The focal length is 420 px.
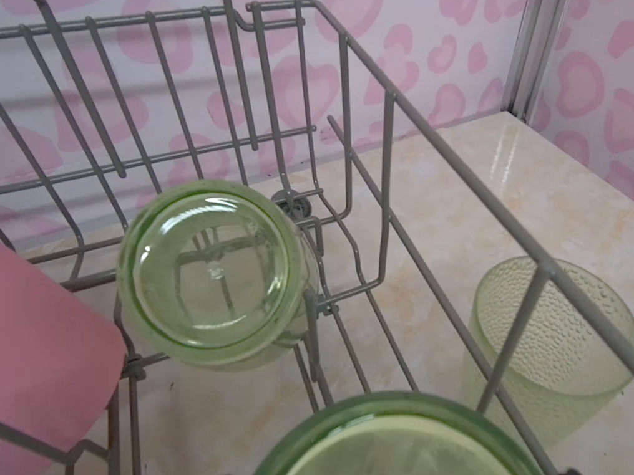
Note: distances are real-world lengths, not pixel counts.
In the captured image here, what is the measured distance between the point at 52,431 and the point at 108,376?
0.087 ft

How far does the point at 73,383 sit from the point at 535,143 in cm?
47.0

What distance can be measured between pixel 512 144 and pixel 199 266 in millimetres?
414

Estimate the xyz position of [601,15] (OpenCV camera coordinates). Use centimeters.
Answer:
(31.3, -22.9, 42.5)

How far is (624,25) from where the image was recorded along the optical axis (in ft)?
1.326

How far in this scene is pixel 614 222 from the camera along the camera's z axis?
1.175 feet

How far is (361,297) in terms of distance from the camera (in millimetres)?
319

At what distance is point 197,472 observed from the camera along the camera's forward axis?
240 mm

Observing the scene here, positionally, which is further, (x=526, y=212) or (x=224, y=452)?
(x=526, y=212)

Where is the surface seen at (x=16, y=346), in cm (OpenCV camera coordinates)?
(-10.5, 3.8, 17.0)

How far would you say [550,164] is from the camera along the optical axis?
1.398 feet

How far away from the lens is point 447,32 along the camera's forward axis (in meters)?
0.458

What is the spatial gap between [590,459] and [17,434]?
0.277 meters

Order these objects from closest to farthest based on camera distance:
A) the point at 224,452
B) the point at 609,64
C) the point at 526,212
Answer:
the point at 224,452
the point at 526,212
the point at 609,64

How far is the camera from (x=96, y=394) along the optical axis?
0.638ft

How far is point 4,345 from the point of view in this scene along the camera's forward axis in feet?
0.548

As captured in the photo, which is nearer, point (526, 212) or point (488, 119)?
point (526, 212)

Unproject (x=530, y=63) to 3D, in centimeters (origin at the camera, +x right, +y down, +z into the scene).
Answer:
(27.0, -20.4, 49.7)

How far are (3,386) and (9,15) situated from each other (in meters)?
0.265

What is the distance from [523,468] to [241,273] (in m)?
0.111

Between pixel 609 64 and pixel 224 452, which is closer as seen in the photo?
pixel 224 452

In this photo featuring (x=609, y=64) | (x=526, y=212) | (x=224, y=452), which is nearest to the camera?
(x=224, y=452)

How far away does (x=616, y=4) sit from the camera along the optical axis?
406mm
